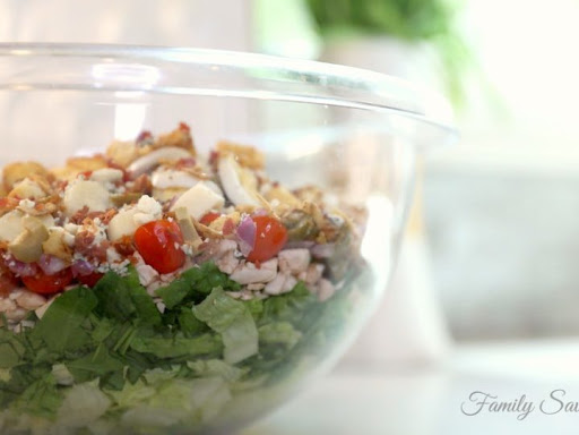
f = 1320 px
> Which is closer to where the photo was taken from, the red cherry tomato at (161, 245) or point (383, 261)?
The red cherry tomato at (161, 245).
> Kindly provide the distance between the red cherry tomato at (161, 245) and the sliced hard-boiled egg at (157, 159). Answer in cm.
9.7cm.
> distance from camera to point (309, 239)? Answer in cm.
69.3cm.
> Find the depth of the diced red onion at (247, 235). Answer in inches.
26.0in.
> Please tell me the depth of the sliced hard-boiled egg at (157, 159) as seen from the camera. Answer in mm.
726mm.
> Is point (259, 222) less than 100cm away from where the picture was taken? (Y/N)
Y.
